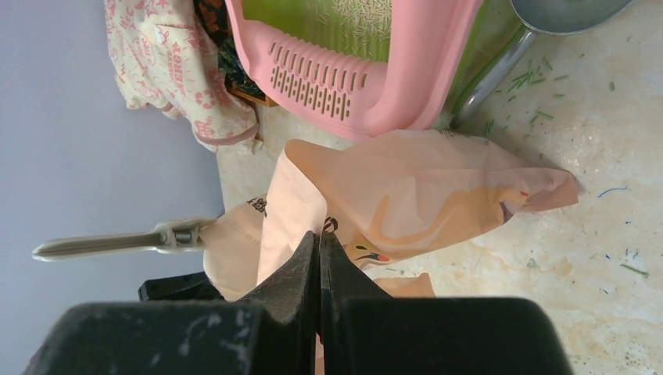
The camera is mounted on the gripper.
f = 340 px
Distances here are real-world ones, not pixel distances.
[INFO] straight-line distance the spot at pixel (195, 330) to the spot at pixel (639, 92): 32 cm.
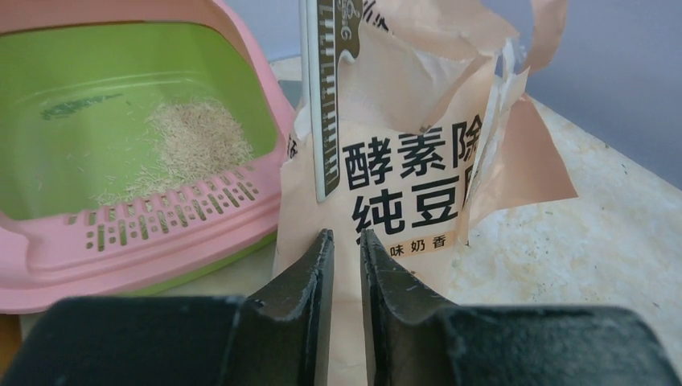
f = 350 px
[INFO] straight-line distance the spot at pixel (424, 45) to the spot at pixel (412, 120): 3 cm.
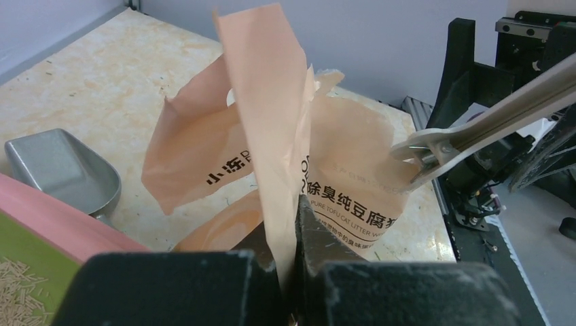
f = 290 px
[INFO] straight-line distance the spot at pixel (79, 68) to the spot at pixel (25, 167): 23 cm.
